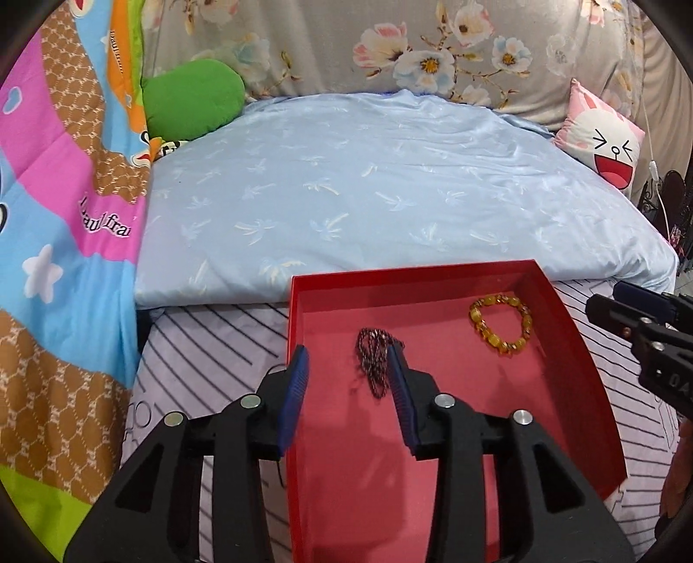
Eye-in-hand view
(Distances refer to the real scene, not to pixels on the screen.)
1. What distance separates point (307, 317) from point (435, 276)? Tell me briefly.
Around 121 mm, point to point.
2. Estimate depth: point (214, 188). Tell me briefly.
343 mm.
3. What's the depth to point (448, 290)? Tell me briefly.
240 mm.
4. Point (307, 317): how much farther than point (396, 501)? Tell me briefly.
Something like 106 mm.
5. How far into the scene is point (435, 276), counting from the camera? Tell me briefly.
The camera is 226 mm from point (435, 276).
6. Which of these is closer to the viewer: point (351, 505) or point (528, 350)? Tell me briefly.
Looks like point (351, 505).
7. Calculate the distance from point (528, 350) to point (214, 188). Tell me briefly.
I get 445 mm.
